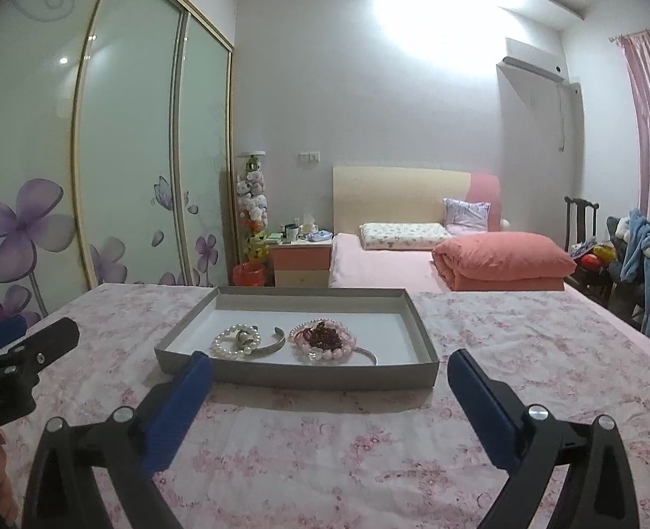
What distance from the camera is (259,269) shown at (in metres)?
2.206

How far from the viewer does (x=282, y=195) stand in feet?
7.696

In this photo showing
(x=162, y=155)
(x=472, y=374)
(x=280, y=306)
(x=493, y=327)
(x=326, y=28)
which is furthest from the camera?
(x=326, y=28)

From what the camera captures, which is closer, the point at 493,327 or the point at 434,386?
the point at 434,386

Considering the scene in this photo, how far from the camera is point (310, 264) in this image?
2133mm

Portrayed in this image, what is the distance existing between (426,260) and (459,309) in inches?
50.12

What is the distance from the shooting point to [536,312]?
1.351ft

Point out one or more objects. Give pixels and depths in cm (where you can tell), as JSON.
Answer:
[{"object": "nightstand", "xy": [302, 262], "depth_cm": 213.6}, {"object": "wardrobe", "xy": [123, 157], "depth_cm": 102.5}, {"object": "dark red bead bracelet", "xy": [326, 339]}, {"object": "silver cuff bangle", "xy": [276, 344]}, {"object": "table", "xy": [332, 460], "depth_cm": 19.2}, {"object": "white pearl bracelet", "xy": [223, 348]}]

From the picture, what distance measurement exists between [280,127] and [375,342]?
2.257 m

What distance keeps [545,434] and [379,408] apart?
8.73 inches

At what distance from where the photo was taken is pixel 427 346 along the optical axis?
311mm

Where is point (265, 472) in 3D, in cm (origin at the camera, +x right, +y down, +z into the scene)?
(-4.8, 16.3, 17.9)

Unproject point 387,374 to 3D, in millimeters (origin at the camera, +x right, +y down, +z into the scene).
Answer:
(62, 109, 265)

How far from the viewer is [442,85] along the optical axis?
1.983 metres

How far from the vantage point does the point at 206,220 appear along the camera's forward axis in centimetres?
190.1

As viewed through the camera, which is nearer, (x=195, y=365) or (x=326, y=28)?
(x=195, y=365)

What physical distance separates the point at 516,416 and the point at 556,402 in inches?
10.49

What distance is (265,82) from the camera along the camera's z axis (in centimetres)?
207.2
